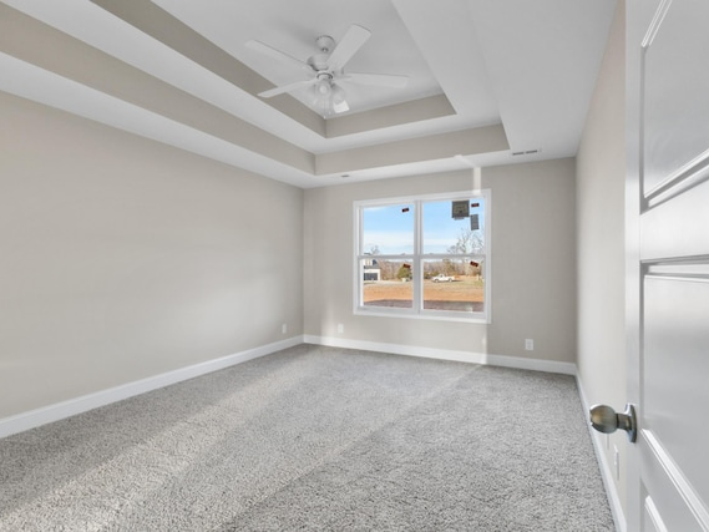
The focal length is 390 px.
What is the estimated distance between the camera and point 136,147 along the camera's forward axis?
11.6ft

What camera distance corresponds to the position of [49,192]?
2.92 meters

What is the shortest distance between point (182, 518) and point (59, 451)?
4.05 ft

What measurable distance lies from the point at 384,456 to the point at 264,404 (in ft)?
4.27

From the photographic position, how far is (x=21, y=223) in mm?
2762

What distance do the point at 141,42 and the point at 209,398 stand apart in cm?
282

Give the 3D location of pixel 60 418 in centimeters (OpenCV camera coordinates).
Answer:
(-227, 118, 296)

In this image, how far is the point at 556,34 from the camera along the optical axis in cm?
215

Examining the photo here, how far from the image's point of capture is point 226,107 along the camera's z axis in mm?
3570

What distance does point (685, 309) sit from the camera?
54 centimetres

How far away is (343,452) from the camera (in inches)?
99.1

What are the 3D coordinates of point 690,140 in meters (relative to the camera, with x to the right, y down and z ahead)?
(0.43, -0.16, 0.51)

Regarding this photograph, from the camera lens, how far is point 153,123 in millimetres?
3259

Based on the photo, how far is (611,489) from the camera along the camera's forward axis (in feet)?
6.56

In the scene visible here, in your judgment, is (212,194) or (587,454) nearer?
(587,454)

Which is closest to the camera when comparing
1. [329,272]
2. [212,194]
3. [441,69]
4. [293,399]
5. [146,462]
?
[146,462]

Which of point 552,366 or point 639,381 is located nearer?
point 639,381

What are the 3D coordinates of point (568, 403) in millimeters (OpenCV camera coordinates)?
(1836, 1178, 3414)

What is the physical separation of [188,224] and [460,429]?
321cm

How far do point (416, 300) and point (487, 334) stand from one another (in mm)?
987

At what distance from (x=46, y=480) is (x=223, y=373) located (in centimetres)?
212

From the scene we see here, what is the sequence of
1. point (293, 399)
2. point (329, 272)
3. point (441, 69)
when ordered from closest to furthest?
1. point (441, 69)
2. point (293, 399)
3. point (329, 272)

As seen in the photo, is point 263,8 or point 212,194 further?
point 212,194
